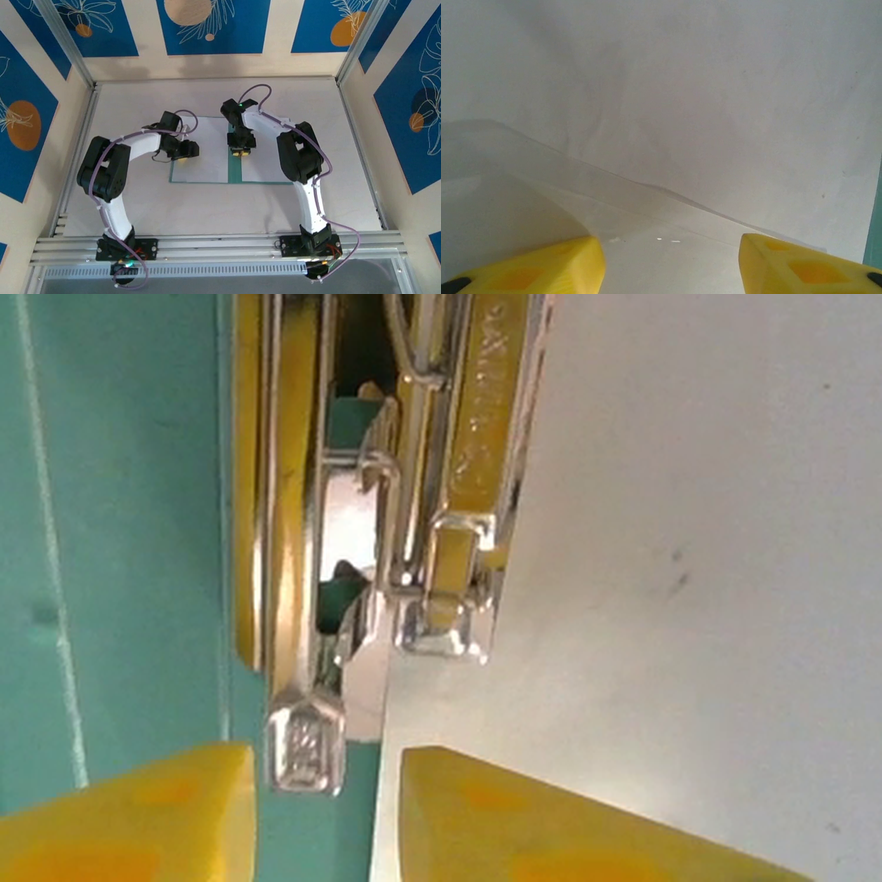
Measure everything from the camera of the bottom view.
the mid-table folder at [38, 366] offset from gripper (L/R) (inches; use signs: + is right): -1
